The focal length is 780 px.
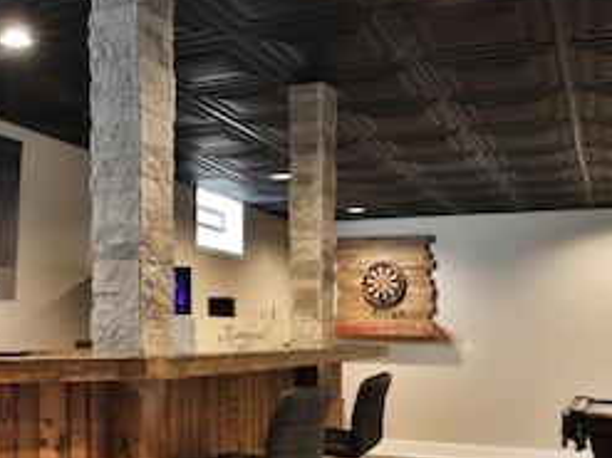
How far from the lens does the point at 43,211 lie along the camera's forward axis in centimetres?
505

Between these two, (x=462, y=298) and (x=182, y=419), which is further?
(x=462, y=298)

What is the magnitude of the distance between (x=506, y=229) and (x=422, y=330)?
1324 millimetres

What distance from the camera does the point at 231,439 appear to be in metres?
3.07

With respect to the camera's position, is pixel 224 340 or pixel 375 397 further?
pixel 224 340

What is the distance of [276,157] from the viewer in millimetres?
5767

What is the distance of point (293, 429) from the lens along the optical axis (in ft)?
8.16

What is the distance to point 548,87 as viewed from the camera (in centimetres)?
430

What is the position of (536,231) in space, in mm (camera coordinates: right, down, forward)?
(2278, 59, 7984)

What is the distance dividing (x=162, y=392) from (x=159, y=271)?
1.52 feet

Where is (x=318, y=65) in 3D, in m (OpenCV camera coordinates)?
(0.05, -0.78, 3.94)

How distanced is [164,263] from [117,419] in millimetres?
618

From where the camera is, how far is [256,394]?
3327mm

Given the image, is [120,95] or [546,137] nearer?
[120,95]

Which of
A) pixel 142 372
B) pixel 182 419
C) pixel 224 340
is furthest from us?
pixel 224 340

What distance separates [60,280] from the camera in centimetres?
513

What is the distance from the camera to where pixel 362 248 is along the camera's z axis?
8515 mm

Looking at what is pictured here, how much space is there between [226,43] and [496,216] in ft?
16.7

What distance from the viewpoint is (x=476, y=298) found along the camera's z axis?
808 cm

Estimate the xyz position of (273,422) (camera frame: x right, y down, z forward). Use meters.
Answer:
(-0.11, 0.63, 2.47)

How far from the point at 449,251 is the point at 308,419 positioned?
232 inches

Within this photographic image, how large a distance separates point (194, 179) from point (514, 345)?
12.0ft

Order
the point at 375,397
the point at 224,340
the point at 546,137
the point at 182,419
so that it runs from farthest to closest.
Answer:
the point at 224,340 > the point at 546,137 > the point at 375,397 > the point at 182,419
